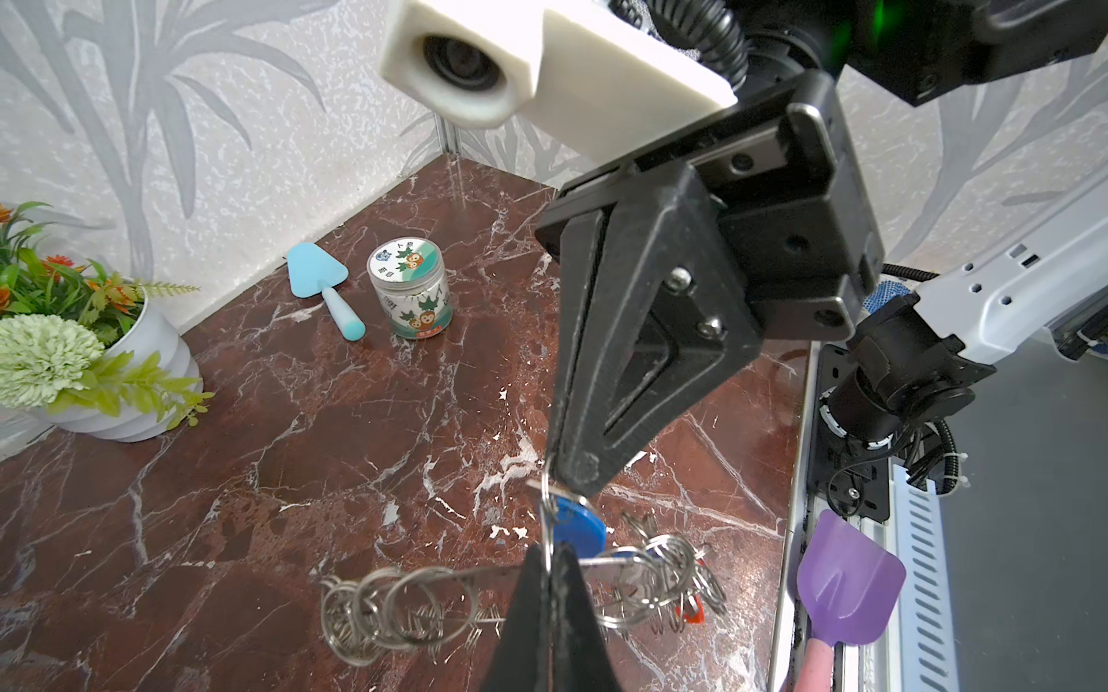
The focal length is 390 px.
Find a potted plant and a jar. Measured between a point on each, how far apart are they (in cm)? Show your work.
Potted plant: pixel (98, 366), depth ≈ 30.6 cm
Jar: pixel (405, 267), depth ≈ 44.3 cm
Offset across the image ≈ 21.5 cm
Depth offset = 44.3 − 30.6 = 13.7 cm
Straight-line distance = √(offset across the image² + depth offset²) = √(21.5² + 13.7²) = 25.5 cm
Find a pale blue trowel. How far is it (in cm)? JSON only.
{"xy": [317, 272], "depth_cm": 54.1}
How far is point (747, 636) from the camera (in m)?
0.316
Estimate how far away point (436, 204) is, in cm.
67.4
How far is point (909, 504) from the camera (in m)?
0.381
